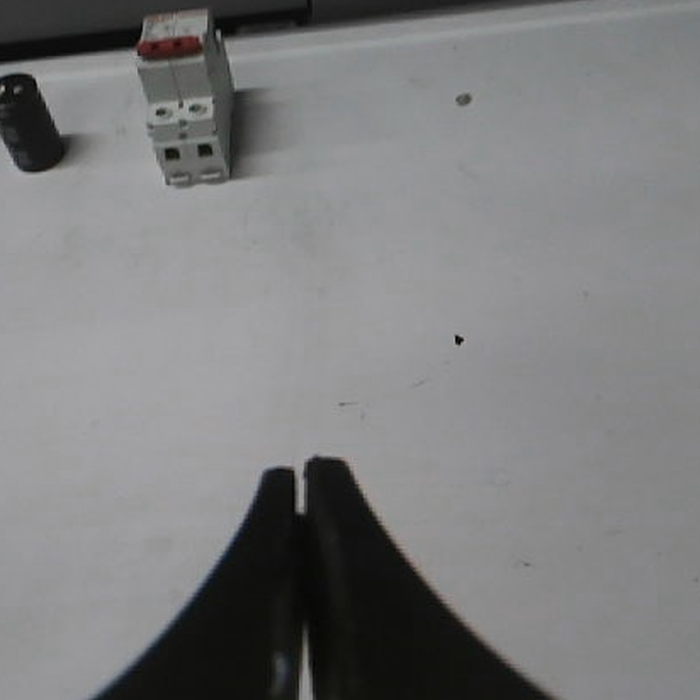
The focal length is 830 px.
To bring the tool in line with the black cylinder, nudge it left.
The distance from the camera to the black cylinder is 439 mm.
